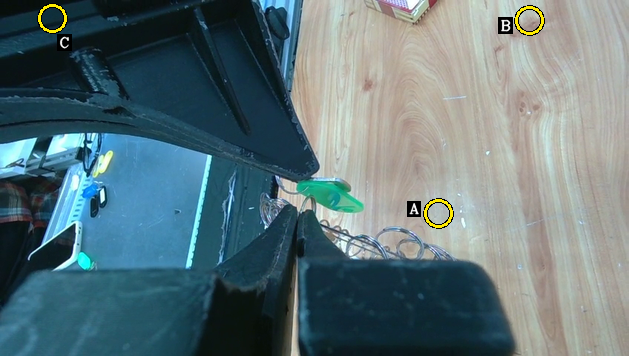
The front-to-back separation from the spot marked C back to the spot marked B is 9 inches.
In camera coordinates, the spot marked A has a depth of 12 inches.
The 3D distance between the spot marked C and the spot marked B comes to 15 inches.
